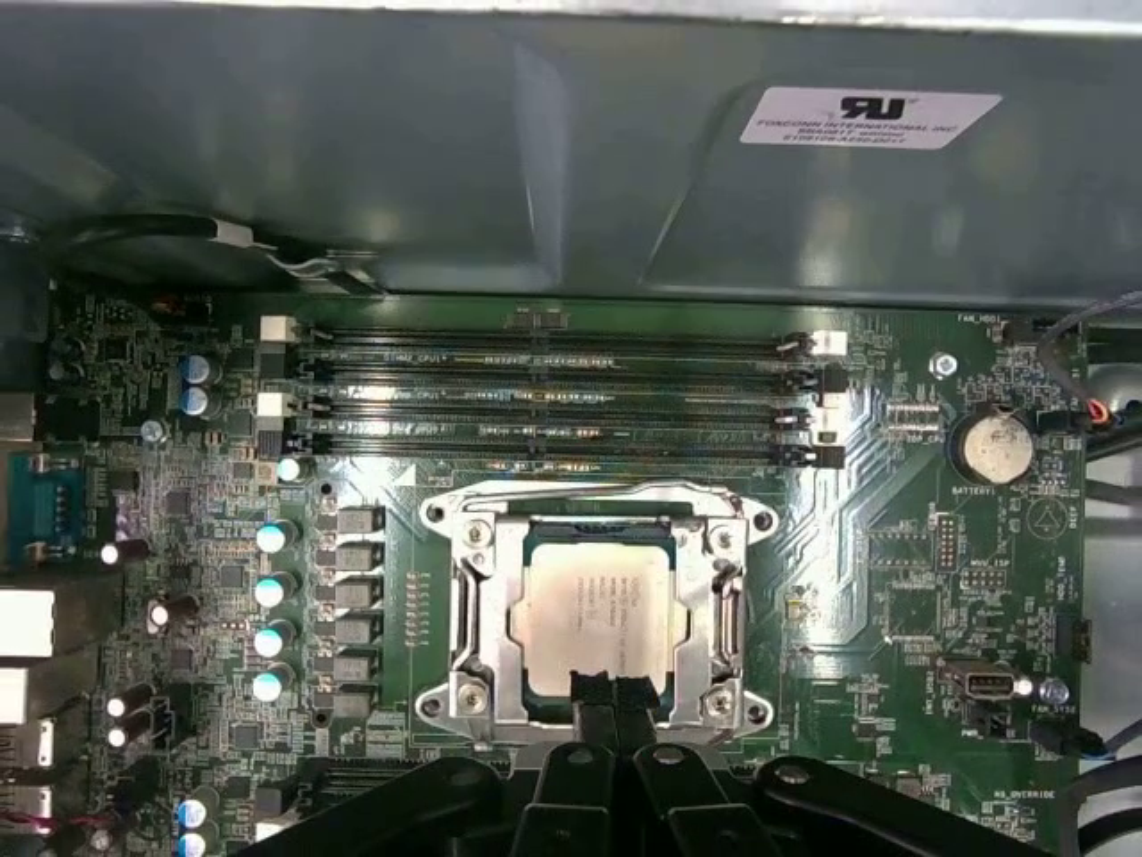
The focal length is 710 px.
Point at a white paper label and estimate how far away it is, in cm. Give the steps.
Position in the image: (794, 115)
Endpoints: (754, 115), (973, 122)
Span in pixels = sqrt((973 - 754)**2 + (122 - 115)**2) = 219 px
Actual span ~ 3.0 cm
Distance from the camera = focal length * actual span / span in pixels = 710 * 3.0 / 219 = 9.7 cm
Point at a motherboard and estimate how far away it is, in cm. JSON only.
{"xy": [268, 459], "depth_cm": 20.5}
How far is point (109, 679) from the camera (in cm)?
20.5
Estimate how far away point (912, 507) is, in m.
0.21
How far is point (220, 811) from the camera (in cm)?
20.5
